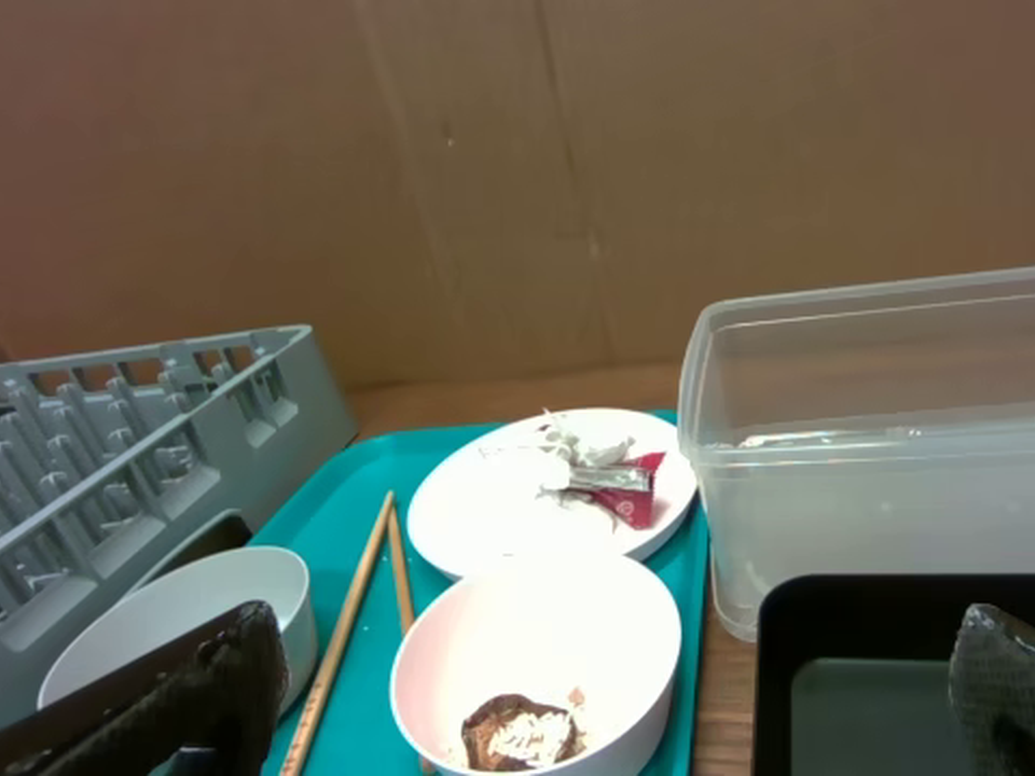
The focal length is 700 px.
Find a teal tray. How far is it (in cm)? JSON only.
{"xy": [322, 524], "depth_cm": 48.7}
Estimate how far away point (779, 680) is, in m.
0.29
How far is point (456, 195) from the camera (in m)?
0.60
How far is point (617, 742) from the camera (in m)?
0.24
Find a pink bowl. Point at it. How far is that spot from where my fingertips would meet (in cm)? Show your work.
Where the fingertips would meet: at (613, 641), depth ≈ 9.5 cm
Pink bowl: at (546, 626), depth ≈ 33.0 cm
Forward = object depth - fingertip depth = 33.0 - 9.5 = 23.5 cm
Right of the fingertips ≈ -3.2 cm
Down from the fingertips ≈ 7.9 cm
Total distance = sqrt(forward^2 + right^2 + down^2) = sqrt(23.5^2 + (-3.2)^2 + 7.9^2) = 25.0 cm
